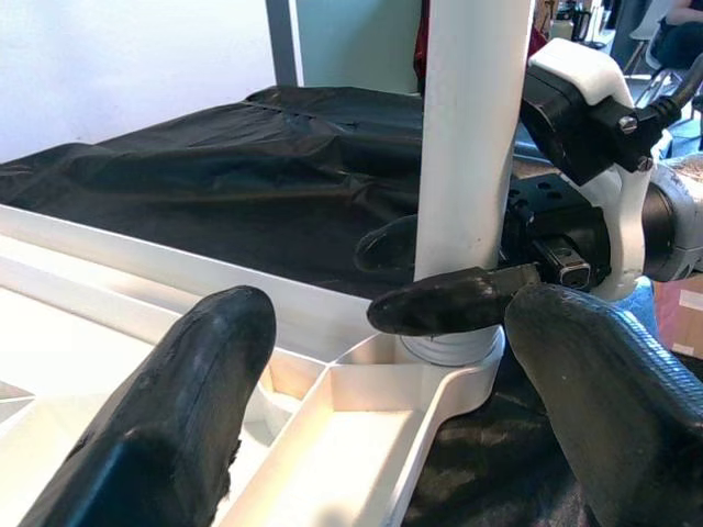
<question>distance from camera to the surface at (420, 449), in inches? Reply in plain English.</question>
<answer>The depth of the surface at (420, 449) is 6.9 in.</answer>
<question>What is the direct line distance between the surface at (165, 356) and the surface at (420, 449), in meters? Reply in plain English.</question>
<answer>Taking depth into account, the surface at (165, 356) and the surface at (420, 449) are 0.134 m apart.</answer>
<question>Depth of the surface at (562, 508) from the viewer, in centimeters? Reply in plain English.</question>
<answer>The camera is separated from the surface at (562, 508) by 17.7 cm.</answer>
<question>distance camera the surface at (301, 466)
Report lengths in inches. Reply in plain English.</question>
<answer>Along the camera's viewing axis, the surface at (301, 466) is 7.3 in out.</answer>
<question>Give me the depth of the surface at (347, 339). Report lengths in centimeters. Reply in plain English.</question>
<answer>From where the picture was taken, the surface at (347, 339) is about 23.9 cm away.</answer>
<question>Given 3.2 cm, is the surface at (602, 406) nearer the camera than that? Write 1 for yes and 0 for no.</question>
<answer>0</answer>
